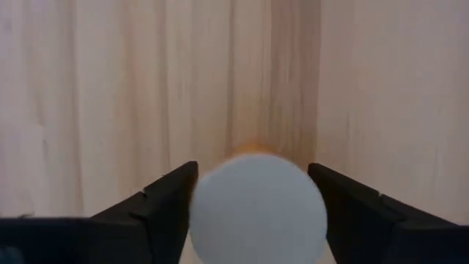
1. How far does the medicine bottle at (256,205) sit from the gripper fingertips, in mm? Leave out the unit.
37
